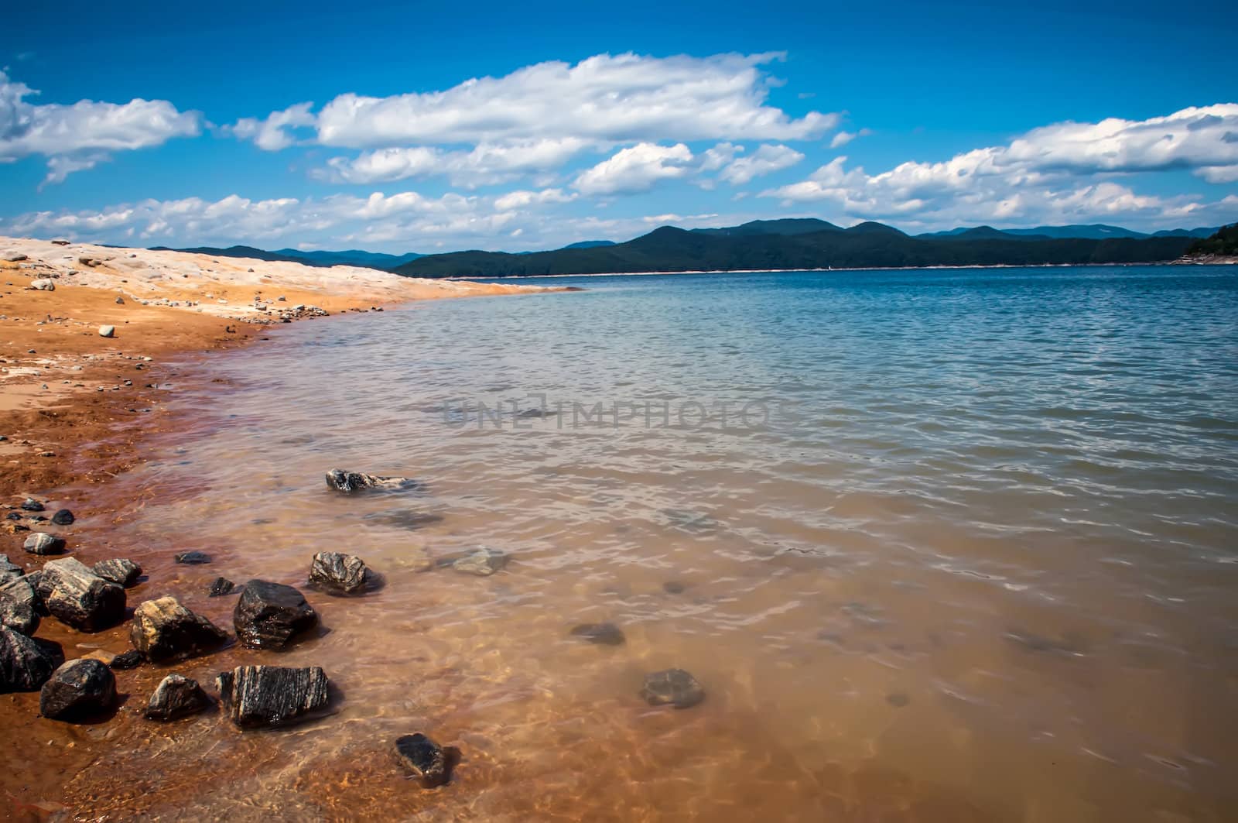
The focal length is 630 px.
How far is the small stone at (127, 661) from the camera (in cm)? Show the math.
Opposite edges: (109, 667), (143, 654)
Physical size ≈ 26.6 cm
Size in pixels = sqrt((143 - 109)^2 + (667 - 654)^2) = 36 px
Depth = focal length * physical size / size in pixels = 630 * 26.6 / 36 = 465.5 cm
